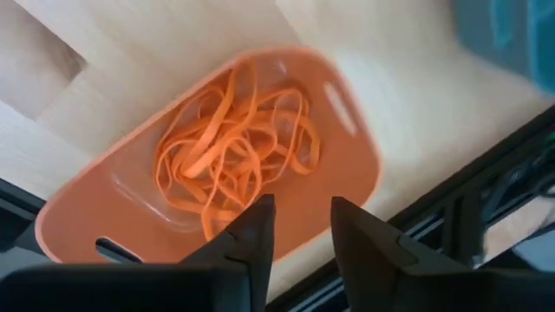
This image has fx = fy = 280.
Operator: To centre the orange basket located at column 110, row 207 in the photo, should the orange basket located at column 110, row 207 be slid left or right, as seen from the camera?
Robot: right
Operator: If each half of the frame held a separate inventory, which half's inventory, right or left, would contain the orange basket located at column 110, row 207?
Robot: left
